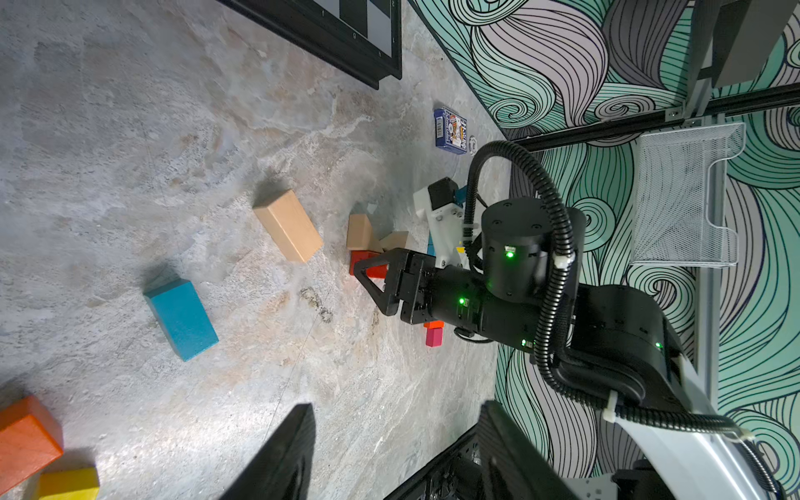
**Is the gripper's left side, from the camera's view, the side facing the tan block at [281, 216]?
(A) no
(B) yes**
B

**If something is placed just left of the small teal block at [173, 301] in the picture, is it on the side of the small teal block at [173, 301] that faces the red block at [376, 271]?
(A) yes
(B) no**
B

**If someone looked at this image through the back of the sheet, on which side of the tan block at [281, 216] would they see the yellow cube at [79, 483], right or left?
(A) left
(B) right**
B

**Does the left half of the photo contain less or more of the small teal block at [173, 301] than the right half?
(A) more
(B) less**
A

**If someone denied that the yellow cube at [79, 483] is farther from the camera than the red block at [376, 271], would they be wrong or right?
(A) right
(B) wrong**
A

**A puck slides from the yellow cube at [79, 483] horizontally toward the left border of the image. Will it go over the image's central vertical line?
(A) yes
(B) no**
B

